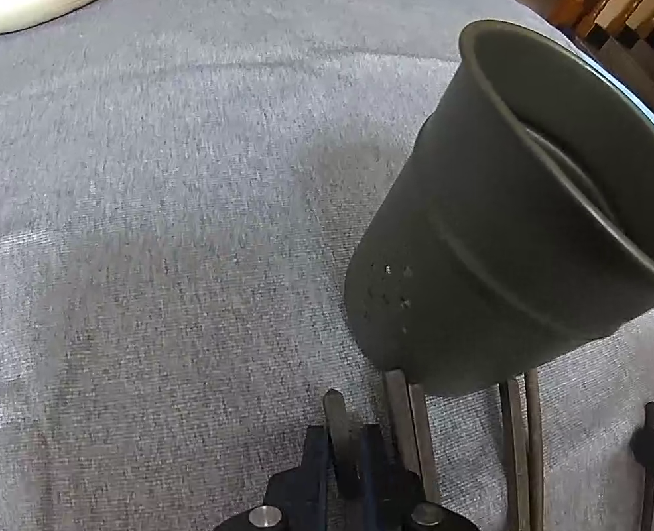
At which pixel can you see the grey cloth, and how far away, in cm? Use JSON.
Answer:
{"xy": [85, 223], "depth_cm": 14.2}

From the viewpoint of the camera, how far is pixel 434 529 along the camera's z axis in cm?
6.6

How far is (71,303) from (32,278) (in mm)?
23

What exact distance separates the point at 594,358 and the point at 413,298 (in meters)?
0.131

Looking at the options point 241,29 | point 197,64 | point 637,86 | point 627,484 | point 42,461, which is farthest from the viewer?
point 637,86

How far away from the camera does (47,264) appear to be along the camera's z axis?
0.130 metres

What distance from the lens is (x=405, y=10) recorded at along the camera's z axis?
1.004 feet

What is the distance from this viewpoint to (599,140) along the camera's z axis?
9.3 cm

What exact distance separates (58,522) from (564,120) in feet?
0.632

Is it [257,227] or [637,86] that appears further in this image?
[637,86]

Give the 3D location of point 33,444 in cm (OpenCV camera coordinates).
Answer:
(-9.8, 5.4, 9.9)

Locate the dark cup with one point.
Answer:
(524, 223)

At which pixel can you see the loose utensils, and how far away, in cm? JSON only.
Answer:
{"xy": [521, 462], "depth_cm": 12.8}

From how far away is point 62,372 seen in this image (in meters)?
0.113

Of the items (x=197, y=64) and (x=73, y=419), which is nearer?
(x=73, y=419)

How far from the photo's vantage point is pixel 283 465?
0.382 ft

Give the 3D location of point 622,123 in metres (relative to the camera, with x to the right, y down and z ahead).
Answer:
(0.081, -0.044, 0.087)

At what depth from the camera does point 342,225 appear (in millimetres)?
167

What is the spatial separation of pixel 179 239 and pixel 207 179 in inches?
1.25

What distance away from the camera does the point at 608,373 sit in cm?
16.4
